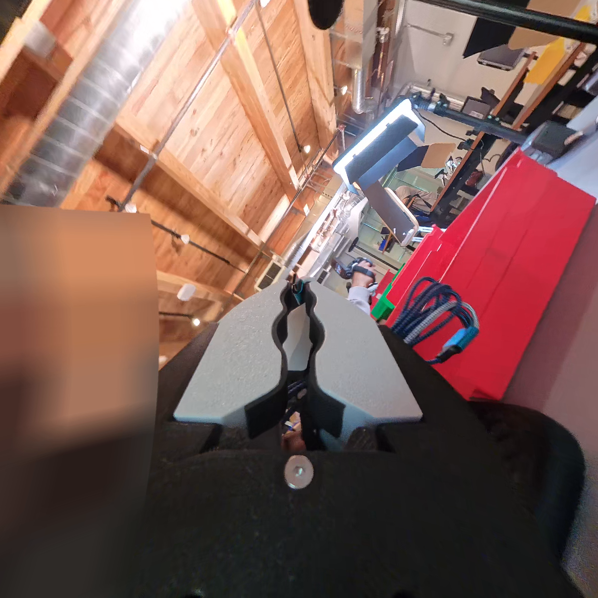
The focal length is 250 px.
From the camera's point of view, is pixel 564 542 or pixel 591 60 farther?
pixel 591 60

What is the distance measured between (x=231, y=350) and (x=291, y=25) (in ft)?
14.923

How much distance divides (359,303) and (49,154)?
5.892 feet

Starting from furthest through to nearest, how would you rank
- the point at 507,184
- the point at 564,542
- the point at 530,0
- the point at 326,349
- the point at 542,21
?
the point at 530,0
the point at 542,21
the point at 507,184
the point at 564,542
the point at 326,349

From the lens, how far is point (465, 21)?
12.166 ft

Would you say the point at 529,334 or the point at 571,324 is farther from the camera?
the point at 529,334

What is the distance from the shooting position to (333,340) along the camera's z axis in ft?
0.288

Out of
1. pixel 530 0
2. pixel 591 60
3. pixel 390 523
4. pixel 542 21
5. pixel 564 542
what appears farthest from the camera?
pixel 591 60

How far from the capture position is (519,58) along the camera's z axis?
2.109m

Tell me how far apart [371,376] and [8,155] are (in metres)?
2.810

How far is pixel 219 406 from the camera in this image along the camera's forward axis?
0.217ft

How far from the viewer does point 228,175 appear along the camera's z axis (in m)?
3.567

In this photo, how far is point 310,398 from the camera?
0.254ft

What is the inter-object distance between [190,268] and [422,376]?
4336mm

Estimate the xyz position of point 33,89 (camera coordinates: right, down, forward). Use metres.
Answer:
(-1.783, -1.406, 1.687)

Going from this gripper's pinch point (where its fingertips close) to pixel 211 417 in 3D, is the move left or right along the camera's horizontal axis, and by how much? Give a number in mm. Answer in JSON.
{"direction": "left", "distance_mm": 22}

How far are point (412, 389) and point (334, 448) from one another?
83 millimetres

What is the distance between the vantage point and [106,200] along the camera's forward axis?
241.1 cm

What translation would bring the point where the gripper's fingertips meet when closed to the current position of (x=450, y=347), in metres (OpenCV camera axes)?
(0.094, 0.038, 0.011)

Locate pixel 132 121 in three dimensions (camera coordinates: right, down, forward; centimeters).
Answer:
(-126.5, -134.6, 190.3)

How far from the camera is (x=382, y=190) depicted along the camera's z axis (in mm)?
1124

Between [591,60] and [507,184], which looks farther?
[591,60]

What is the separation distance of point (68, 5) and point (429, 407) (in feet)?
9.471

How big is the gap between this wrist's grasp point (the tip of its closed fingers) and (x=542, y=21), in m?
1.706

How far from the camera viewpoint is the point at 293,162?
472.8 cm

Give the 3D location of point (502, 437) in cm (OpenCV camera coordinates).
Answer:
(14.8, 10.1, 18.2)

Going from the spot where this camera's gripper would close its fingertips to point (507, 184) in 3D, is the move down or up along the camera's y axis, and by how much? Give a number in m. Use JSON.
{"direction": "up", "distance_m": 0.121}
